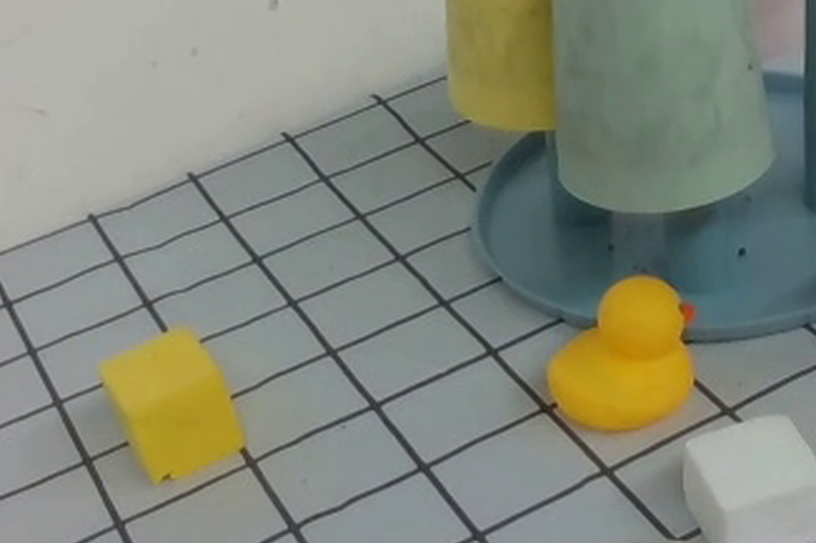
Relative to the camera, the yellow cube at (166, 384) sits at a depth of 51 centimetres.
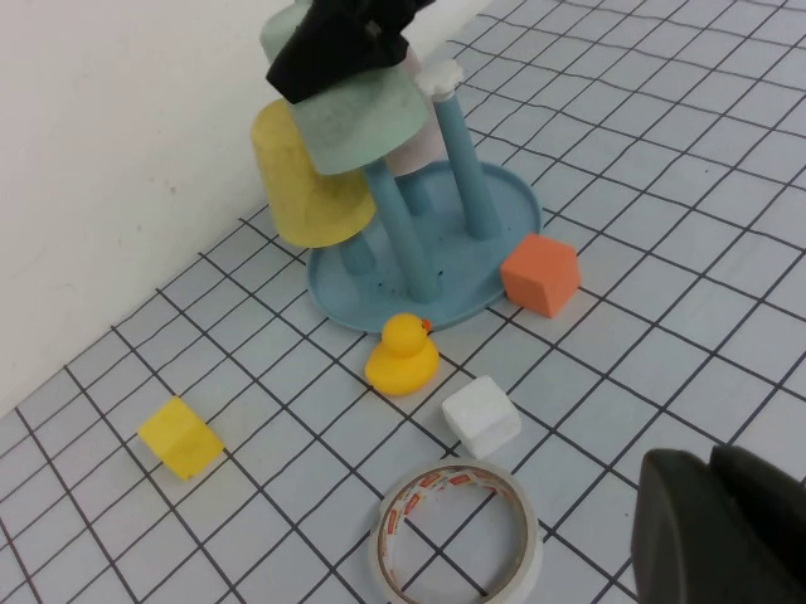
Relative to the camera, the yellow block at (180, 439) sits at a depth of 49 centimetres.
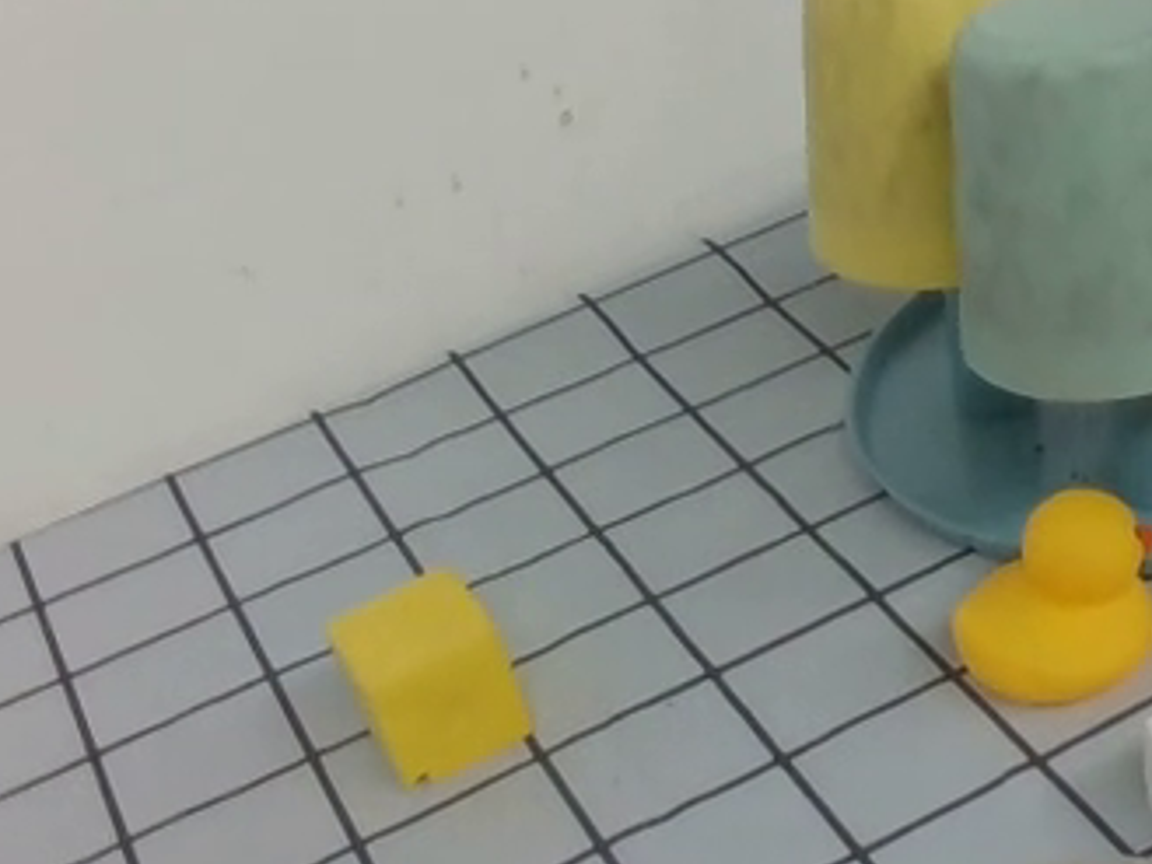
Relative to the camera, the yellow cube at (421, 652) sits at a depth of 51 centimetres.
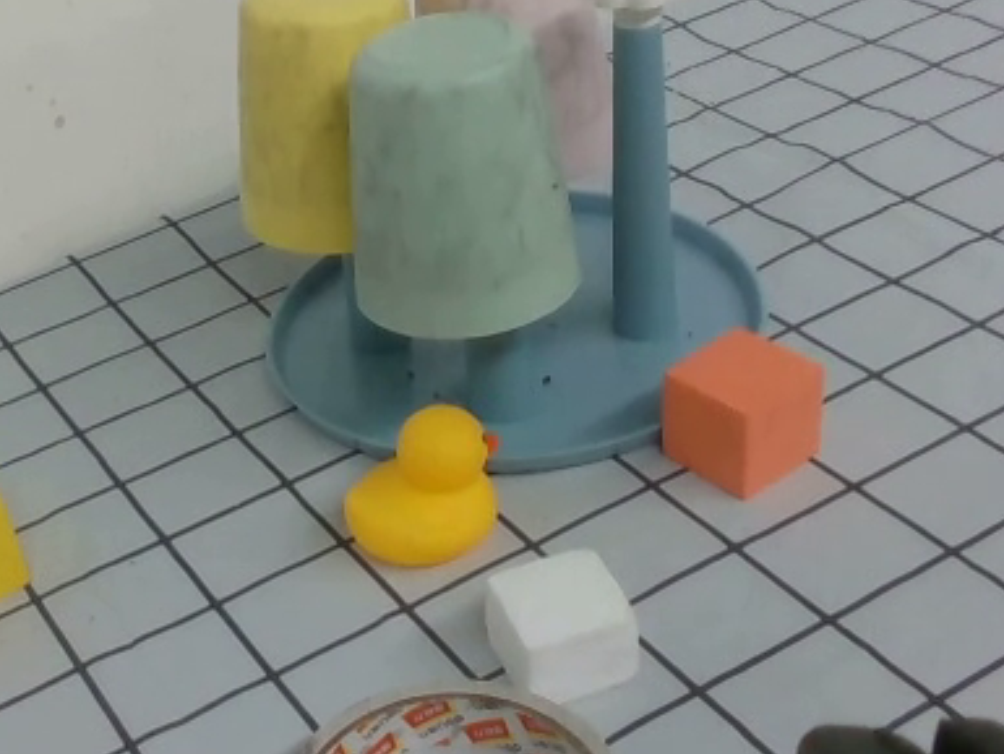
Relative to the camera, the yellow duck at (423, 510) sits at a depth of 50 centimetres.
